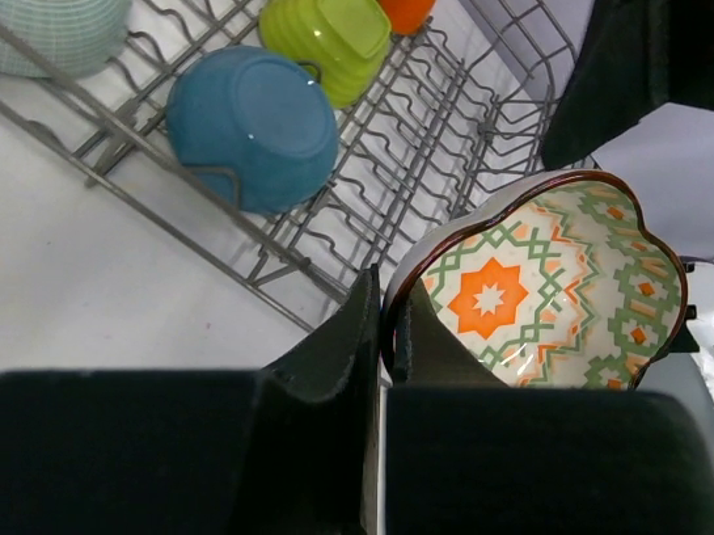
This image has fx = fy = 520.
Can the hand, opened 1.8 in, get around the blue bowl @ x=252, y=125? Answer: No.
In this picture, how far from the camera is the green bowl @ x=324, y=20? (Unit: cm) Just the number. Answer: 37.1
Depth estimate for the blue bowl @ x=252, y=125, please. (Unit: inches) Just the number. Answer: 12.0
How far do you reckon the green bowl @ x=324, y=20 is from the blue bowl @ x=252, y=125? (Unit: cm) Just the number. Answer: 11.5
